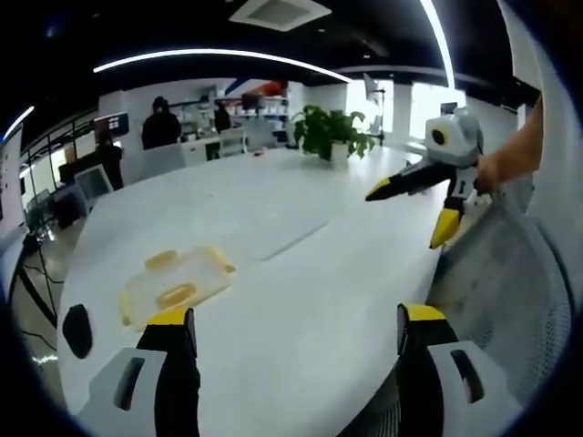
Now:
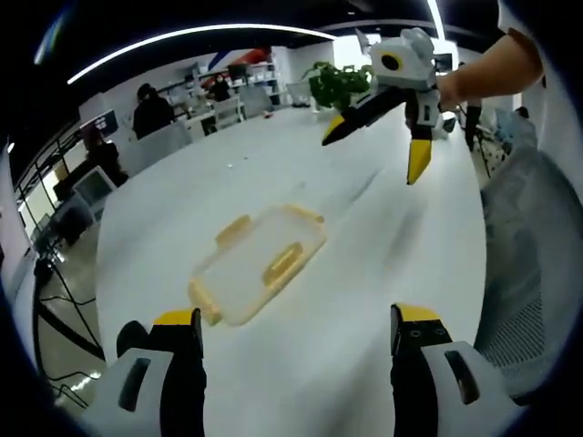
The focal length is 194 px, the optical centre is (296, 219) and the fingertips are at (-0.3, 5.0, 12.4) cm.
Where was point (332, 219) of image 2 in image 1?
[243, 269]
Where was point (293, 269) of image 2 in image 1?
[187, 302]
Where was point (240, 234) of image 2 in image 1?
[165, 264]
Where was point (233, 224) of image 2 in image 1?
[159, 256]
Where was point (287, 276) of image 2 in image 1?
[179, 306]
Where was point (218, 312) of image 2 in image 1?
[127, 317]
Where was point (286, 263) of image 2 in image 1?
[178, 297]
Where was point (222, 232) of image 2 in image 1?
[149, 260]
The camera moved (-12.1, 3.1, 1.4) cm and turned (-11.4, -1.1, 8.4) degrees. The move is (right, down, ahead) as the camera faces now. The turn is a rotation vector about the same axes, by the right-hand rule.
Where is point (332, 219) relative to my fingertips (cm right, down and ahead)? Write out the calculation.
Same point in image 1: (243, 269)
Lens distortion: small
With the camera's turn undone = (243, 269) rotated by (11.4, 1.1, -8.4) degrees = (253, 236)
Parallax in x = 253 − 332 = -79 px
Pixels from centre = 253 − 296 = -43 px
Depth = (focal length × move right − pixels from centre × move ahead) ÷ parallax = (194 × (-12.1) − (-43) × 1.4) ÷ (-79) = (-2347.4 − (-60.2)) ÷ (-79) = -2287.2 ÷ (-79) = 29.0 cm
Right of the camera = (x − centre x) × depth ÷ focal length = (332 − 296) × 29.0 ÷ 194 = 5.4 cm
Down from the camera = (y − centre y) × depth ÷ focal length = (219 − 219) × 29.0 ÷ 194 = 0.0 cm
From the fingertips = (right, down, depth) − fingertips = (5.4, 0.0, 29.0) − (-0.3, 5.0, 12.4) = (5.7, -5.0, 16.6) cm
Is that point where the fingertips would close? no
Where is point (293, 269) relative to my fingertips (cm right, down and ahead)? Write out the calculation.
Same point in image 1: (187, 302)
Lens distortion: too large to triangulate
Depth by eye ≈ 20.9 cm
Right of the camera = (x − centre x) × depth ÷ focal length = (293 − 296) × 20.9 ÷ 194 = -0.3 cm
Down from the camera = (y − centre y) × depth ÷ focal length = (269 − 219) × 20.9 ÷ 194 = 5.4 cm
From the fingertips = (right, down, depth) − fingertips = (-0.3, 5.4, 20.9) − (-0.3, 5.0, 12.4) = (0.0, 0.4, 8.5) cm
Is that point where the fingertips would close? no
